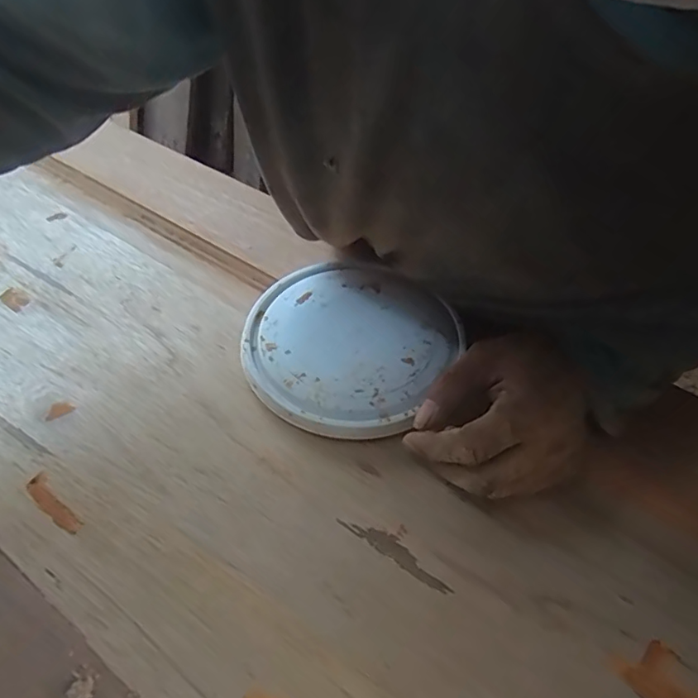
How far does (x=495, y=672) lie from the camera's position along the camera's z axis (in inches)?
11.23

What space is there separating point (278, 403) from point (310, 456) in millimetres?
43

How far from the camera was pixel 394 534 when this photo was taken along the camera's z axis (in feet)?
1.087

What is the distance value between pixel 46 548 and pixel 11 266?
0.286 m

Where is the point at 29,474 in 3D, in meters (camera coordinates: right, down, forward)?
(-0.211, 0.083, 0.352)

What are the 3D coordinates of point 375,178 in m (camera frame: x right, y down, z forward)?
(0.015, -0.095, 0.298)

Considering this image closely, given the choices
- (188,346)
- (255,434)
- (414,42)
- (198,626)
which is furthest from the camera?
(188,346)

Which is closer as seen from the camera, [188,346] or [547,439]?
[547,439]

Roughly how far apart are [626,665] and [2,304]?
0.522 m

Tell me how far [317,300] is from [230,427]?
4.99 inches

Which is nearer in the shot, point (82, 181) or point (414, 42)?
point (414, 42)

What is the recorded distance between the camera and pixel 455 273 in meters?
0.359

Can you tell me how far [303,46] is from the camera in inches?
9.87

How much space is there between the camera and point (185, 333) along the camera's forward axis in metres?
0.440

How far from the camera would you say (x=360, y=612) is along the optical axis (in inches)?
11.80

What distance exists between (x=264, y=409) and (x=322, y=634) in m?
0.158

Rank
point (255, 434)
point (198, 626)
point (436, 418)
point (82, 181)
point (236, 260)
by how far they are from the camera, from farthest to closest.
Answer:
point (82, 181) → point (236, 260) → point (255, 434) → point (436, 418) → point (198, 626)

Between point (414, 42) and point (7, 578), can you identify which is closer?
point (414, 42)

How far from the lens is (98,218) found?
54.7 cm

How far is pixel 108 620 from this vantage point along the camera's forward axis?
0.296m

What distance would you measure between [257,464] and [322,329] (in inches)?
4.62

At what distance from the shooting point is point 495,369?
34.1 cm

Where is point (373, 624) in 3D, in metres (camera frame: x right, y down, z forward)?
(0.014, 0.153, 0.296)
